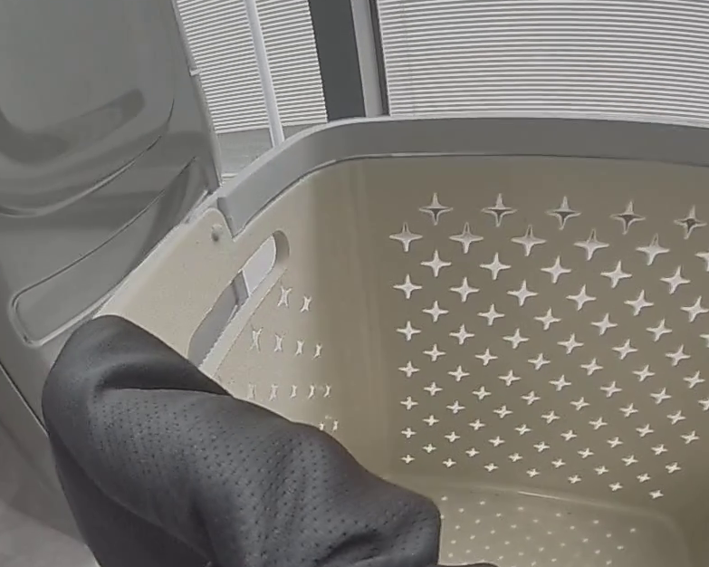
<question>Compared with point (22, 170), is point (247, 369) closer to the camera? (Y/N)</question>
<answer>Y</answer>
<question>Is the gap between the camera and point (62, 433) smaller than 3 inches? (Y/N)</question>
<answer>N</answer>
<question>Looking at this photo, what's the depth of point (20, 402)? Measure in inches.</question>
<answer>Estimated at 11.3 inches.</answer>
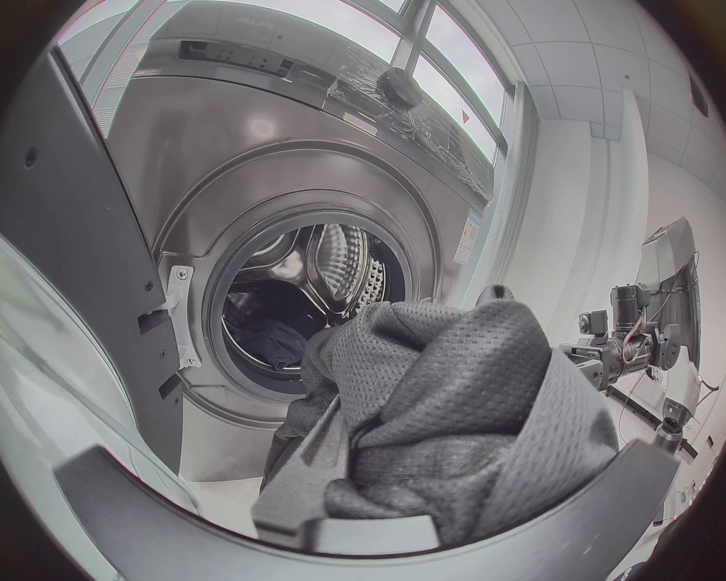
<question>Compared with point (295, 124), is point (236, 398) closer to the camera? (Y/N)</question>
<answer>N</answer>
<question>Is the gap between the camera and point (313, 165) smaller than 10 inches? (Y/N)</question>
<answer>Y</answer>
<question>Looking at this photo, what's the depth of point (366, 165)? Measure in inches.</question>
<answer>Estimated at 8.3 inches.</answer>
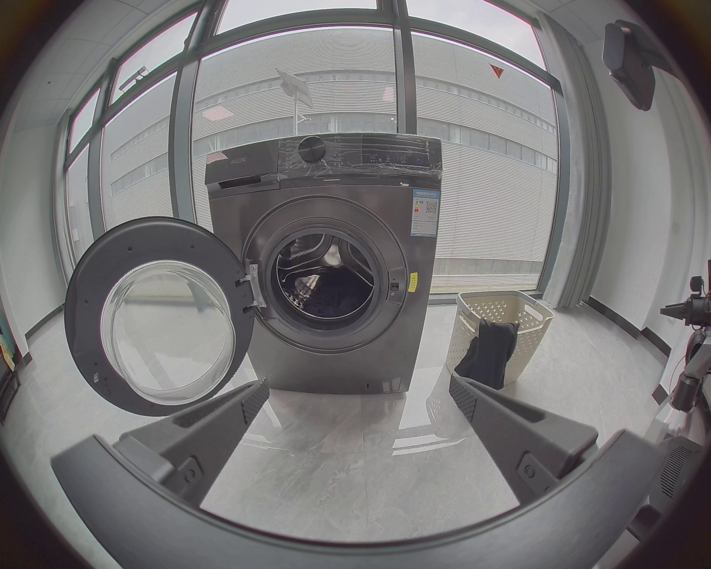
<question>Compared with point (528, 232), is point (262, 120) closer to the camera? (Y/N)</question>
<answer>Y</answer>
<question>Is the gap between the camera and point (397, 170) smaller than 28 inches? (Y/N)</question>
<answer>Y</answer>
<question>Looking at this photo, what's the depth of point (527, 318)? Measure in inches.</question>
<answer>Estimated at 26.3 inches.</answer>
